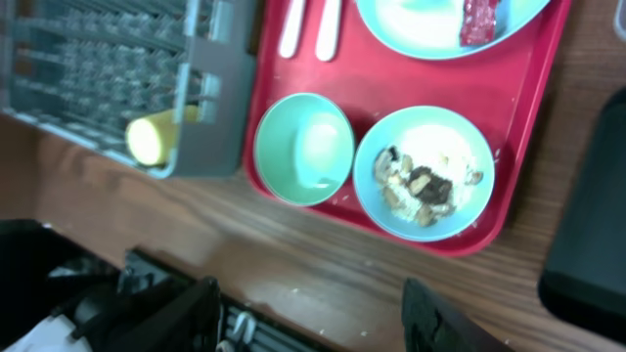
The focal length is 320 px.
> Range to the pale blue dish @ (385,135)?
0.313 metres.
> narrower than 0.054 metres, the pale blue dish @ (385,135)?
No.
